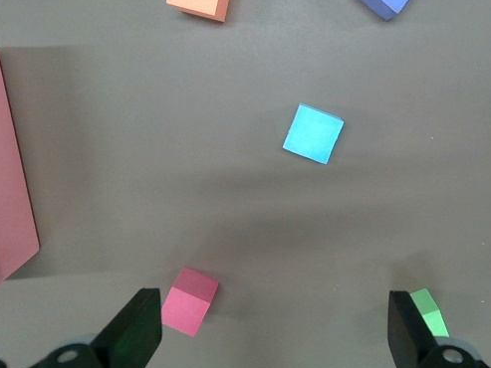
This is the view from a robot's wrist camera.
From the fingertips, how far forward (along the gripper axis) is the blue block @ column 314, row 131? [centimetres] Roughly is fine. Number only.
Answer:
33
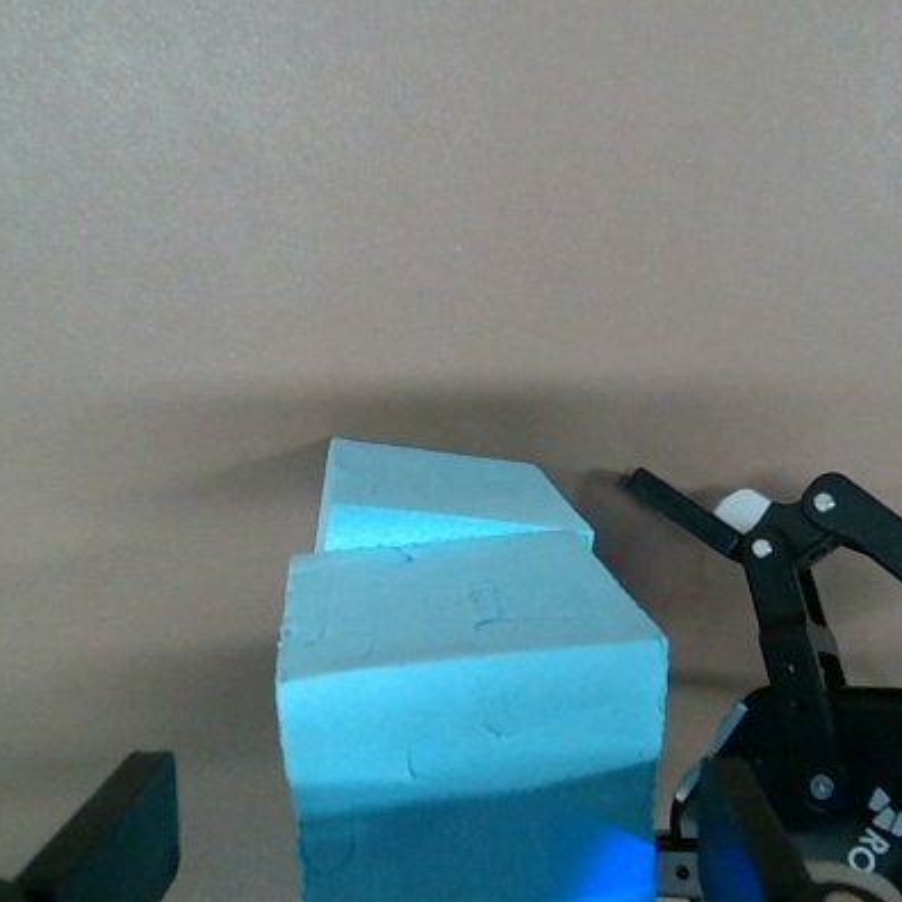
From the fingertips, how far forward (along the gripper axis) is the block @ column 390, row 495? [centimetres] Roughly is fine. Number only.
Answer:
4
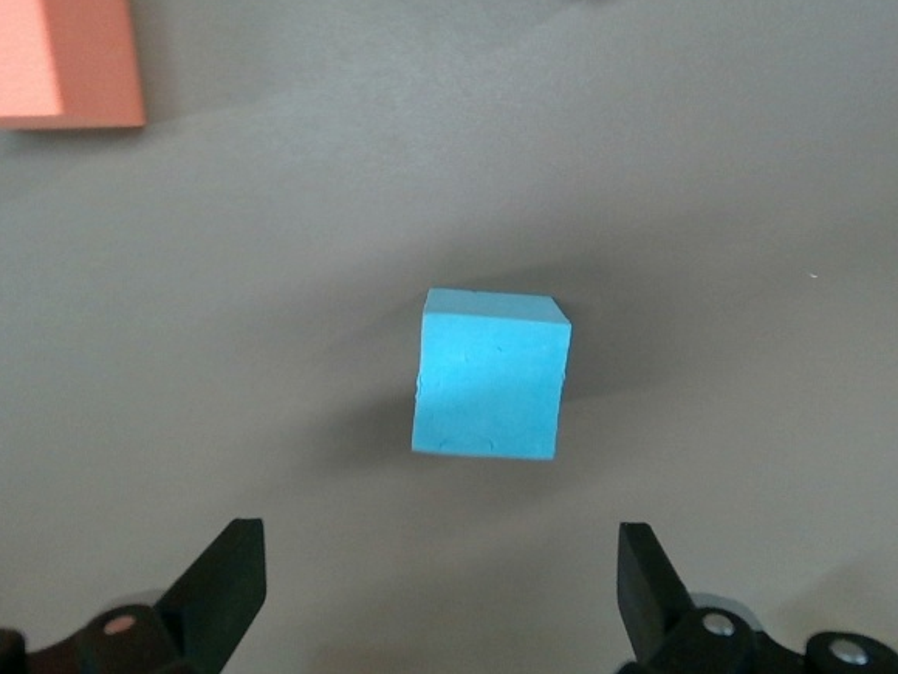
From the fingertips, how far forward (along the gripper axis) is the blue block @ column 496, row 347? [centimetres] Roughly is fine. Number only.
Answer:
8
